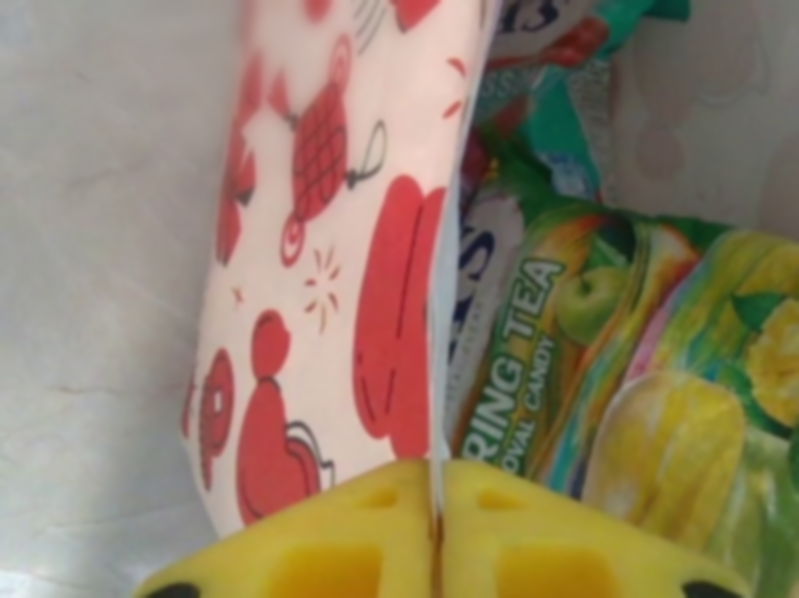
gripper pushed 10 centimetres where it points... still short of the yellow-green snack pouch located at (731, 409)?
No
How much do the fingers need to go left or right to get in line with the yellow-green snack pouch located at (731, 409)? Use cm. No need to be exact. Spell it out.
Six centimetres right
